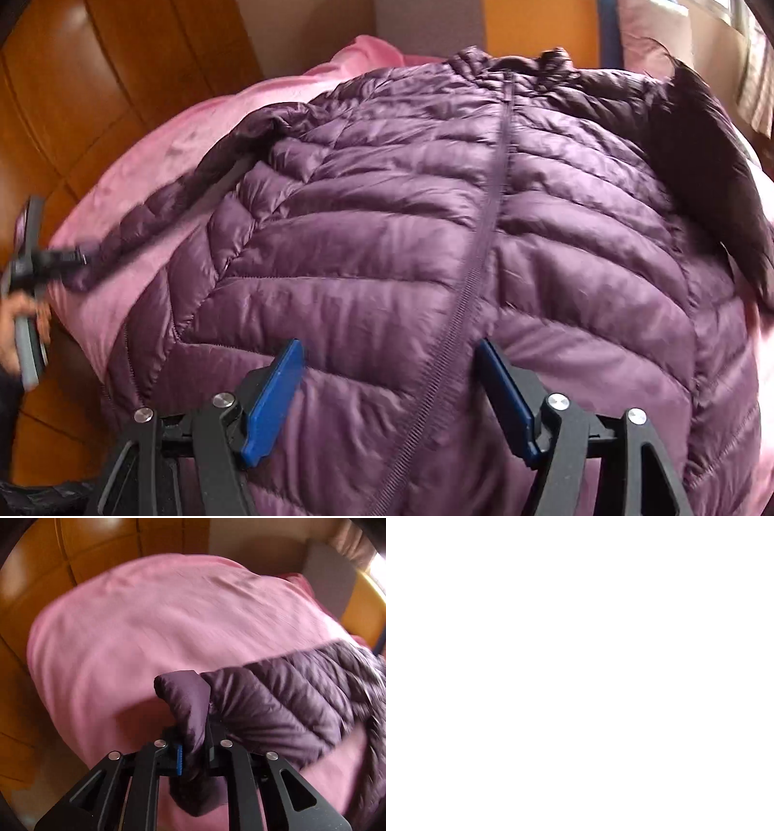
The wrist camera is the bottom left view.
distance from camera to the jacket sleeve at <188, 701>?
Approx. 93 mm.
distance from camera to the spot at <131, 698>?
Approx. 138 mm.
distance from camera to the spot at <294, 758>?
Approx. 96 mm.
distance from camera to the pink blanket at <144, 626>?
Approx. 195 mm.
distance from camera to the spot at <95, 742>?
Approx. 112 mm.
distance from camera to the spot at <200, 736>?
Approx. 84 mm.
